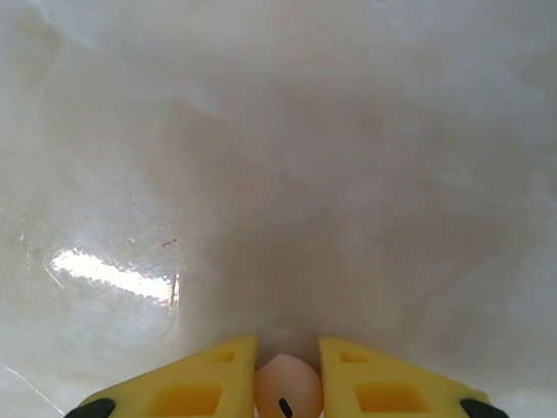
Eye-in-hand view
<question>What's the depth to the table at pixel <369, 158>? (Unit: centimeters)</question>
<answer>8 cm</answer>
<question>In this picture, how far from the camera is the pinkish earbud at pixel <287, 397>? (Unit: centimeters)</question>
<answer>9 cm</answer>
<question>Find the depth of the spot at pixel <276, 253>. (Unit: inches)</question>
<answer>3 in</answer>
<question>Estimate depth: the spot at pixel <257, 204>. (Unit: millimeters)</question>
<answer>86 mm</answer>
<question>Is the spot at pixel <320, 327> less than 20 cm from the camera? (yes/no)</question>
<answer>Yes</answer>
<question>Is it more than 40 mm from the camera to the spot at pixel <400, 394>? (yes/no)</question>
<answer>Yes</answer>
